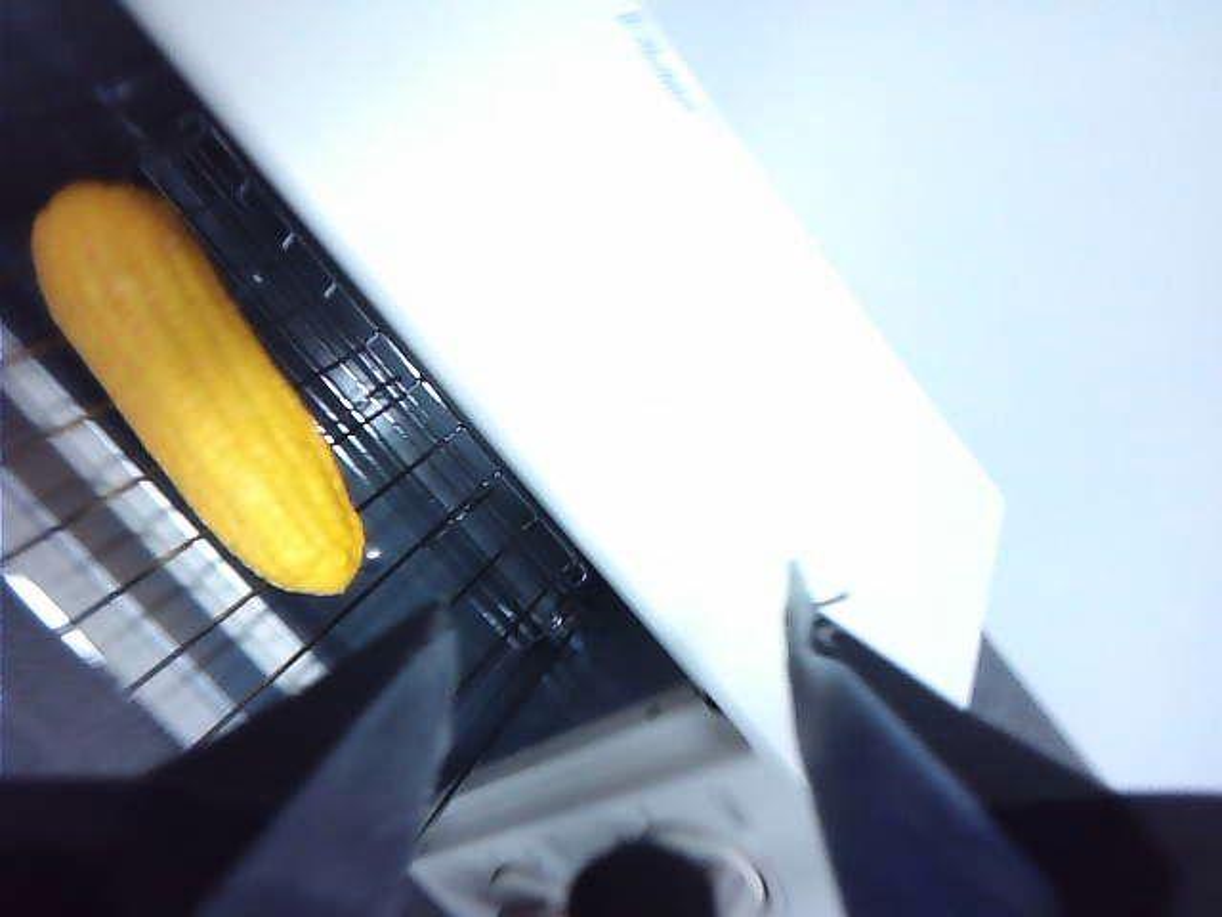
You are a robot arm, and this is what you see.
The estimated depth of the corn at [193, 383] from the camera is 23.4 cm.
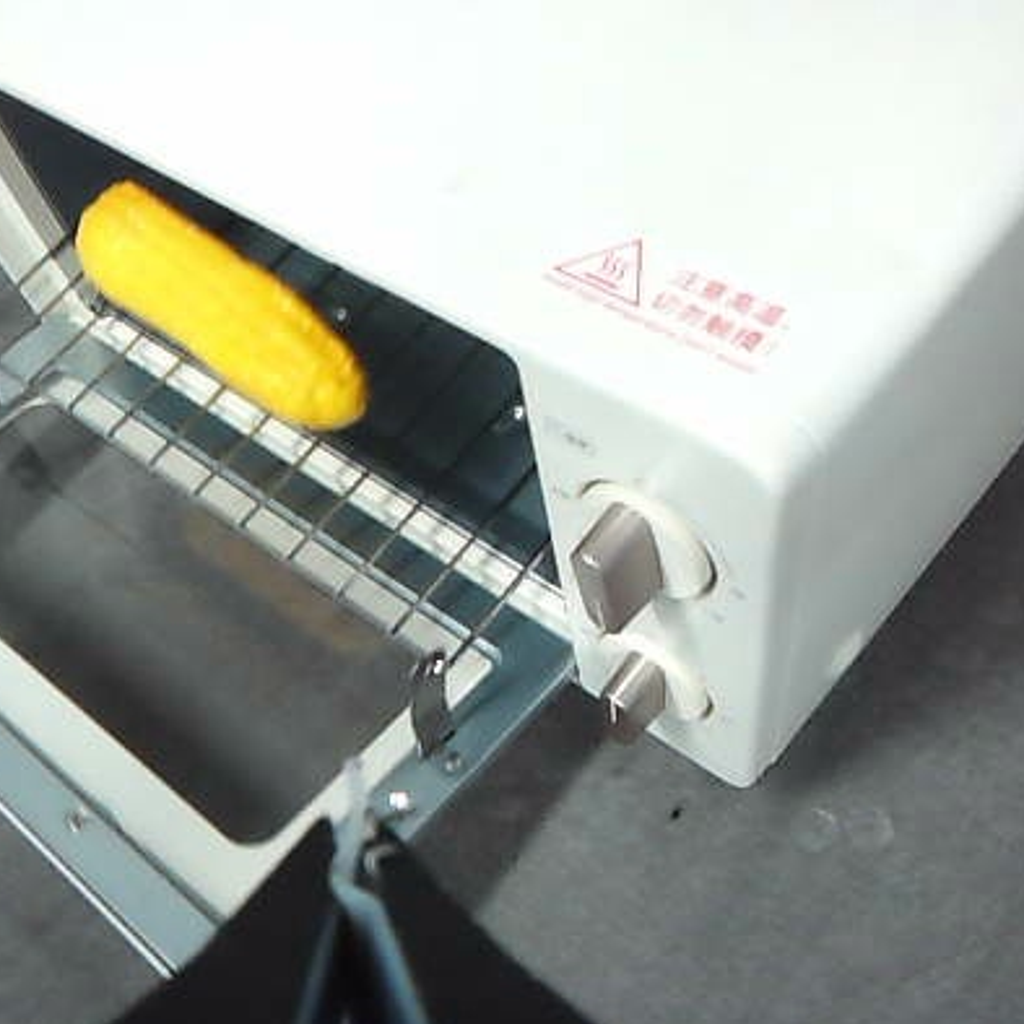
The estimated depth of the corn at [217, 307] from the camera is 37.7 cm.
